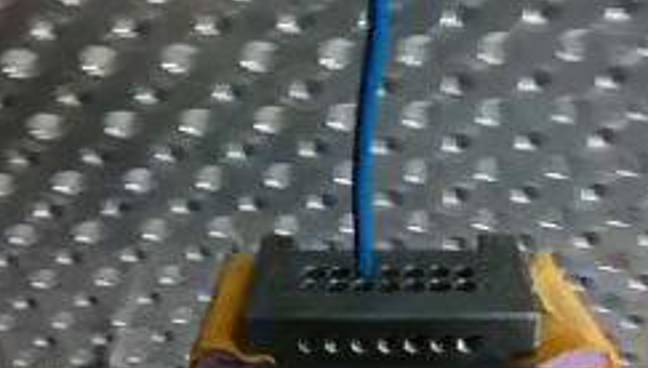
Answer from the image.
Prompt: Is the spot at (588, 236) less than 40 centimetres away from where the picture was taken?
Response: yes

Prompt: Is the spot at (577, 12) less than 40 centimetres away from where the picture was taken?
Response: yes

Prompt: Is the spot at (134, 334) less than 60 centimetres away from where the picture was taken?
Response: yes

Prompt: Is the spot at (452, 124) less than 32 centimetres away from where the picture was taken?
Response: yes

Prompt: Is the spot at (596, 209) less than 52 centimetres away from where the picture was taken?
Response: yes

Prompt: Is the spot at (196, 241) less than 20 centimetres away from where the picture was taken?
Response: no

